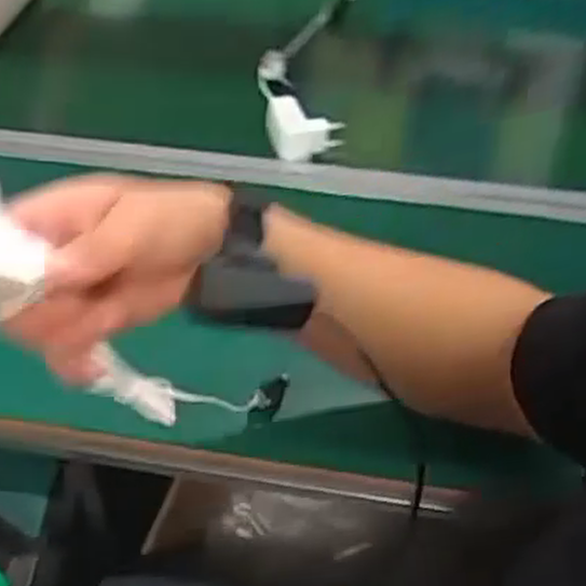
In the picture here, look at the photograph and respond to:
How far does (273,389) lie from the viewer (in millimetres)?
617

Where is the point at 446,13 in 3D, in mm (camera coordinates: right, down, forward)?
(187, -337, 1169)

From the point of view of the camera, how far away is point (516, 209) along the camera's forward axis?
78.3 cm

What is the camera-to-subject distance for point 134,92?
1.05 m

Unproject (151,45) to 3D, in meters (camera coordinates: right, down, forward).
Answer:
(-0.167, -0.281, 1.065)

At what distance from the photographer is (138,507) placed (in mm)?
880

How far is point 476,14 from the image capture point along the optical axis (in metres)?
1.17

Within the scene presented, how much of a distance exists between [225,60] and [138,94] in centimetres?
11.1

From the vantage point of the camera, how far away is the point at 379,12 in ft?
3.69

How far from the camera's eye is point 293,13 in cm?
110.4

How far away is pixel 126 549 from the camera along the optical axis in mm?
888

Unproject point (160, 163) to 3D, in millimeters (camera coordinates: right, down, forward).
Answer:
(-122, -114, 813)

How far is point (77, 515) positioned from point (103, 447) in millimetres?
279

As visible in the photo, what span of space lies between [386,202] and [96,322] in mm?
399

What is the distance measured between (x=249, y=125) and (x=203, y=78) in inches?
3.06

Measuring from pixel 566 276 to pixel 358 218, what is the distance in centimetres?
18.5

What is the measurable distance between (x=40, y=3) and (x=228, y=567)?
0.71 m

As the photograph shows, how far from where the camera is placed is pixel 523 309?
1.773ft
